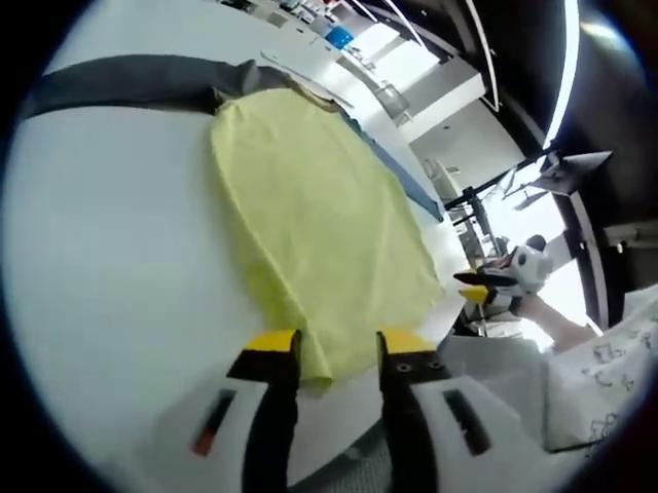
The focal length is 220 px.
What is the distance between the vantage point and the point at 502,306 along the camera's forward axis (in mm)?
273

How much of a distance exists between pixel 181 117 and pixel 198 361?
7.62 inches

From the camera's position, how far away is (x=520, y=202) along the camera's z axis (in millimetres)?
1458

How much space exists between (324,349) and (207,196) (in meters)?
0.138

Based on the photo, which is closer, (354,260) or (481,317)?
(354,260)

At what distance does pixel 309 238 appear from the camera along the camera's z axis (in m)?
0.184

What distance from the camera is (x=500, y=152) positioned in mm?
3492

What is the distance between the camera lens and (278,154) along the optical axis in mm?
202

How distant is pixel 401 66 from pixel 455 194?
4.571m

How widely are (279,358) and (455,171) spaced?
3.586 m

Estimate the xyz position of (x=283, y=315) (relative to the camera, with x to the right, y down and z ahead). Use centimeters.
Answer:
(-3.6, 5.0, 13.5)

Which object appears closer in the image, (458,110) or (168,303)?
(168,303)

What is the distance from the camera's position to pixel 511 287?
28.0 cm

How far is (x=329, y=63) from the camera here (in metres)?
0.672

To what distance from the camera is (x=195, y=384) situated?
75 millimetres

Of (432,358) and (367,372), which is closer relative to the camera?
(432,358)

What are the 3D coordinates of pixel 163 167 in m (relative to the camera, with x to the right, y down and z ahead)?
(-0.123, -0.052, 0.110)

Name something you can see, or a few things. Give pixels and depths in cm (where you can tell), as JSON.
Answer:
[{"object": "yellow shirt", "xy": [319, 226], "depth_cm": 20.0}, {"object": "white desk", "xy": [113, 257]}]
